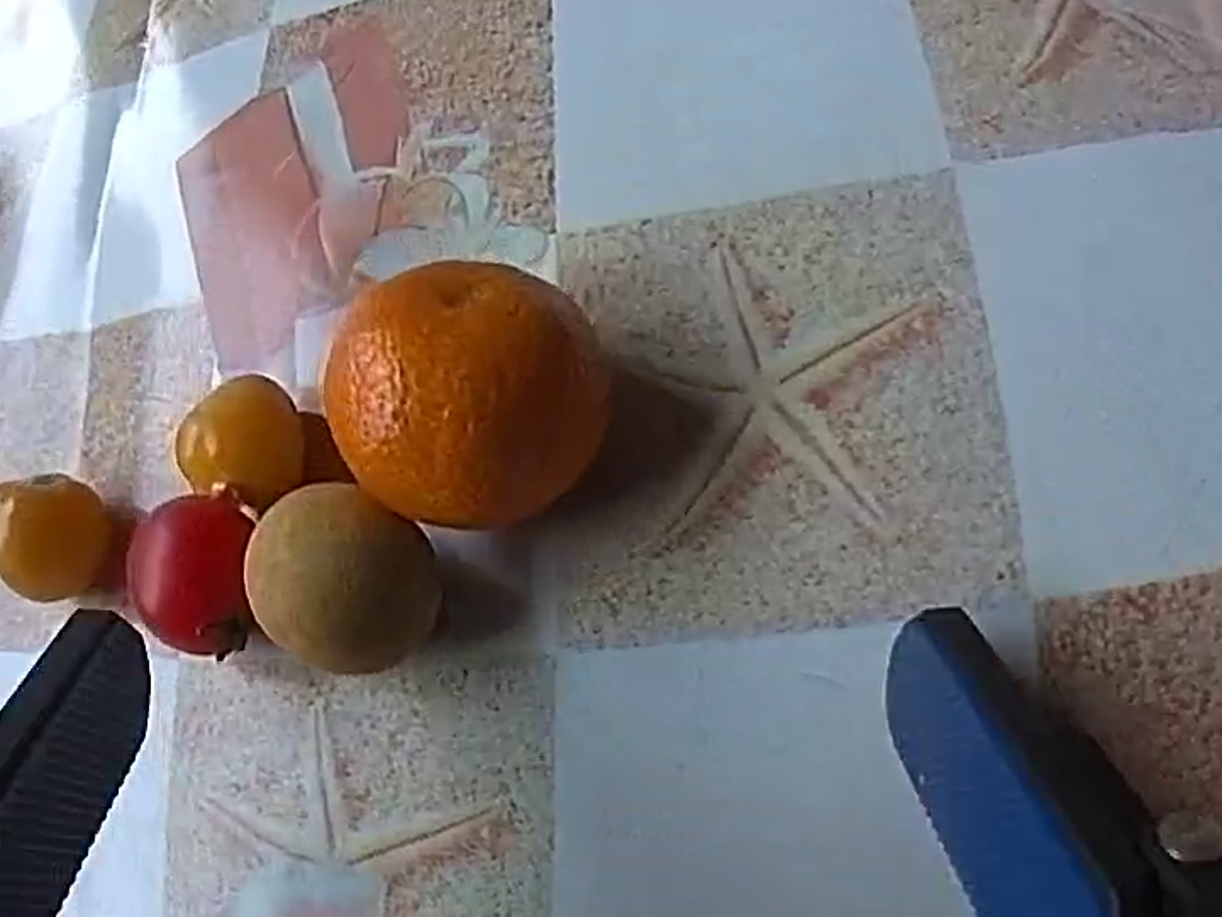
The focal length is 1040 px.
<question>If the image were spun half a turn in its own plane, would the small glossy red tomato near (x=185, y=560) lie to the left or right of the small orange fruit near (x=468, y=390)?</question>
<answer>Right.</answer>
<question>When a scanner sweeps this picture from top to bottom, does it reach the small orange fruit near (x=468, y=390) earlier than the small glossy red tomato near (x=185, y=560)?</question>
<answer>Yes.</answer>
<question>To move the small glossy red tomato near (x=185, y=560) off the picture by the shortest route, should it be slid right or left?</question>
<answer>Left.</answer>
